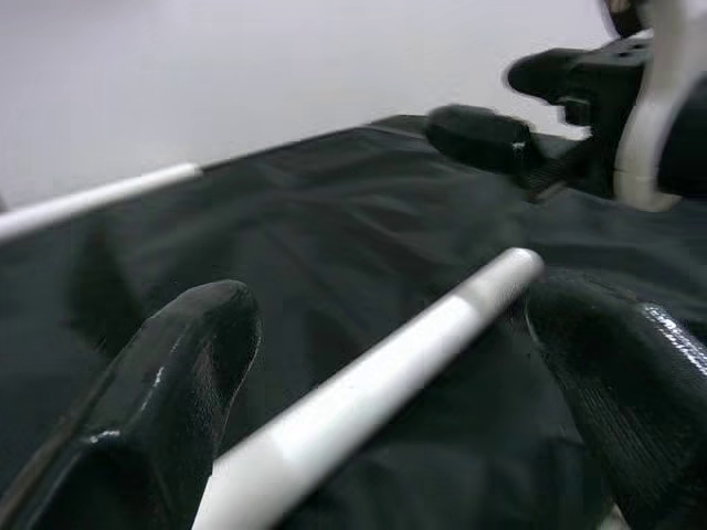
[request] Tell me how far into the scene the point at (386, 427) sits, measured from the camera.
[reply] 250 millimeters or so.
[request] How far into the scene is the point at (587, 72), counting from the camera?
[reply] It's roughly 172 millimeters from the lens.
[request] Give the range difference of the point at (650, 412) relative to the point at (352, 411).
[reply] -168 millimeters.
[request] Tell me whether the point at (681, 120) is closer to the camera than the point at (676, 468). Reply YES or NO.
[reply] NO.
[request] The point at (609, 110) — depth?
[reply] Looks like 170 millimeters.
